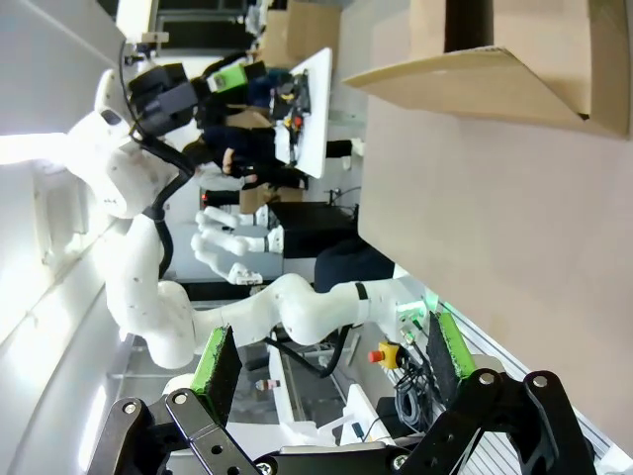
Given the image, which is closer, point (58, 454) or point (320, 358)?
point (58, 454)

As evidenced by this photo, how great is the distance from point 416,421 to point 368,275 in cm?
128.5

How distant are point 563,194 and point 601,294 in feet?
0.45

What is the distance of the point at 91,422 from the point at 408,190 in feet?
12.20

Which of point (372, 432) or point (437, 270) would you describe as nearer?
point (437, 270)

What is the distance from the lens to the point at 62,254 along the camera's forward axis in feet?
8.85

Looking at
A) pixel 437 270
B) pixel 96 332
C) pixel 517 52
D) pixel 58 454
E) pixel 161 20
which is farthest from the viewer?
pixel 161 20

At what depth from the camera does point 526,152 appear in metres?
0.44

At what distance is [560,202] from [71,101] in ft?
12.70

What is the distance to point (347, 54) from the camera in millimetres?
3296

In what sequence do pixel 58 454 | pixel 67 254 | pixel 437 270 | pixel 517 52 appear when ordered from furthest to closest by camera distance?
pixel 67 254, pixel 58 454, pixel 437 270, pixel 517 52

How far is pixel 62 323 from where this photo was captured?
2.56 meters

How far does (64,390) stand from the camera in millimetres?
2407

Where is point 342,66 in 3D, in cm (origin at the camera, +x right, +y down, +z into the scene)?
(26.9, -185.8, 344.2)

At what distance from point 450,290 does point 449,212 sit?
143 millimetres

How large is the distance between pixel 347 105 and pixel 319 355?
2.66 m

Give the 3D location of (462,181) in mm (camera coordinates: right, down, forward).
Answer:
(253, -111, 587)

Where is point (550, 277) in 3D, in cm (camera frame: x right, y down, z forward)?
(31.0, 4.3, 40.8)

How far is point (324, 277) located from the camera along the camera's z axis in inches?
91.25

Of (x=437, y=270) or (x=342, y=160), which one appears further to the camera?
(x=342, y=160)

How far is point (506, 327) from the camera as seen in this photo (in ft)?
1.60

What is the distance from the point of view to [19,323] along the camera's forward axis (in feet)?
6.05

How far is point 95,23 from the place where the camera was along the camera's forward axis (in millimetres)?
3007
